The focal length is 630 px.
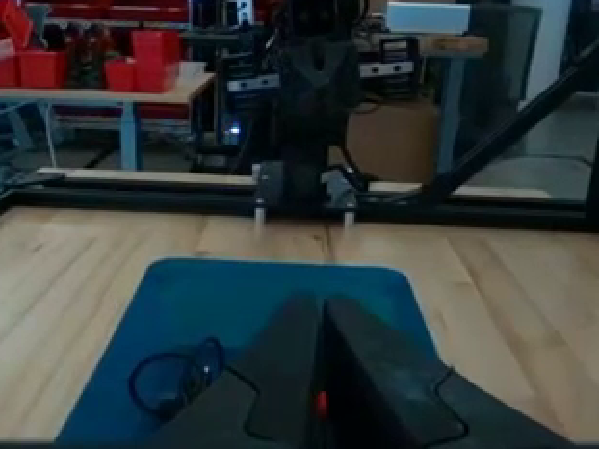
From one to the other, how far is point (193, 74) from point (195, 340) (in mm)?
2243

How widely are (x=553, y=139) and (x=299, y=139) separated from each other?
326.8 centimetres

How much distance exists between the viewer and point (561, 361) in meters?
0.485

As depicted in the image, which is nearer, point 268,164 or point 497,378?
point 497,378

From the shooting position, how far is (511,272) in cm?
64.7

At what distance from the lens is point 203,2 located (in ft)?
12.515

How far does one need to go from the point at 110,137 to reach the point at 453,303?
414.5 centimetres

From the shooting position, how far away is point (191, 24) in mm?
3775

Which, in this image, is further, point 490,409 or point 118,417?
point 118,417

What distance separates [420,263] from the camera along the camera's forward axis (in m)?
0.655

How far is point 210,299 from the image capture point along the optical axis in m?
0.462

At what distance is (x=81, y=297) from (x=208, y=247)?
0.531ft

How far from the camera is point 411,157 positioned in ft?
8.315

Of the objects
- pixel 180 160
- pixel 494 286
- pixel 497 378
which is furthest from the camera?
pixel 180 160

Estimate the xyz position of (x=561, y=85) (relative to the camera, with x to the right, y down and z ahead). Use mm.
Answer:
(306, -162, 740)

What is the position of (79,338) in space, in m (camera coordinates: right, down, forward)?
(-0.169, 0.088, 0.473)

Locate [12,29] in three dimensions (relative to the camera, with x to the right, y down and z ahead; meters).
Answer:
(-1.052, -0.712, 2.224)

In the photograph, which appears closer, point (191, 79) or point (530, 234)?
point (530, 234)

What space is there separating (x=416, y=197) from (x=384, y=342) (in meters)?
0.713

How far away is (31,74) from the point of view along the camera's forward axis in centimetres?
216.3

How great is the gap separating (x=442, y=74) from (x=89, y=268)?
7.033 feet

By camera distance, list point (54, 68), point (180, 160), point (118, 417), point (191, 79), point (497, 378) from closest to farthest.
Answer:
point (118, 417) < point (497, 378) < point (54, 68) < point (191, 79) < point (180, 160)

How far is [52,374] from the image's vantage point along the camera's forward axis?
0.423 metres
